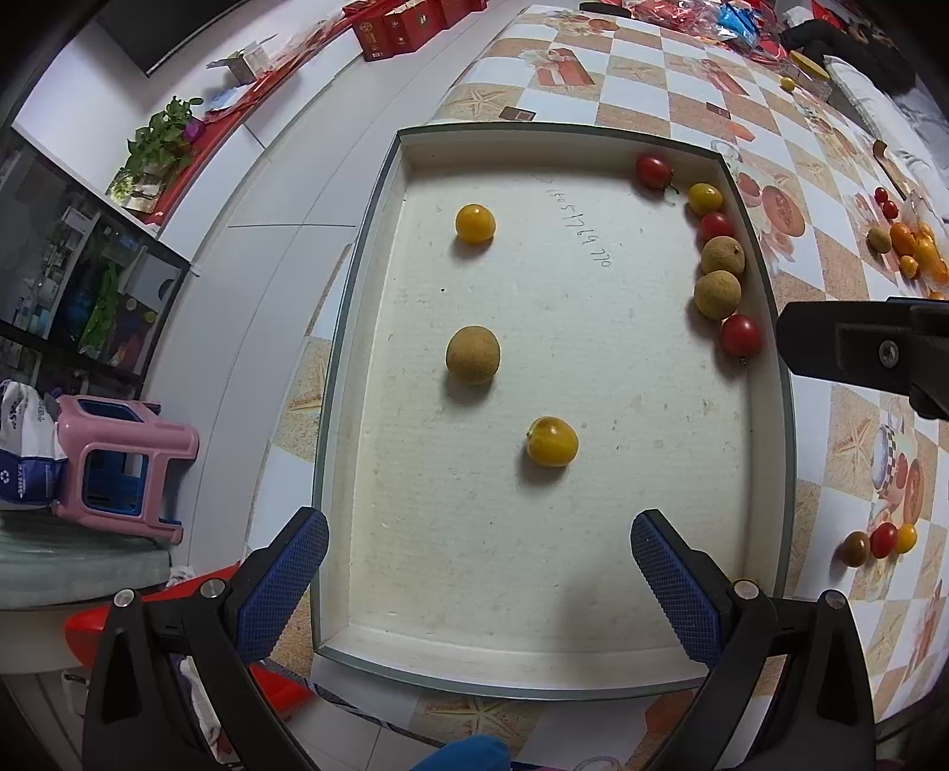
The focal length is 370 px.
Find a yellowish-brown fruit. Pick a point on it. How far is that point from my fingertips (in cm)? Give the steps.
Where the fingertips would meet: pixel (477, 500), depth ≈ 13.1 cm
Yellowish-brown fruit: pixel (473, 357), depth ≈ 15.1 cm
Ahead = object depth - fingertip depth = 15.1 - 13.1 = 2.0 cm
Right of the fingertips ≈ -0.2 cm
Down from the fingertips ≈ -5.4 cm
Straight-line distance = √(ahead² + right² + down²) = √(2.0² + (-0.2)² + (-5.4)²) = 5.8 cm
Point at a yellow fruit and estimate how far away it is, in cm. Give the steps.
Location: (551, 440)
Edge pixels: (549, 466), (555, 417)
Apparent span = √((555 - 549)² + (466 - 417)²) = 49 px
Real span ≈ 2.0 cm
Distance = focal length × real span / apparent span = 370 × 2.0 / 49 = 15.1 cm
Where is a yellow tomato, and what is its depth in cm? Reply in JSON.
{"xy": [703, 196], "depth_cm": 16.2}
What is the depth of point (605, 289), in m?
0.173
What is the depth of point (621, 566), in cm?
14.7
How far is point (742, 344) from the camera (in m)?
0.144
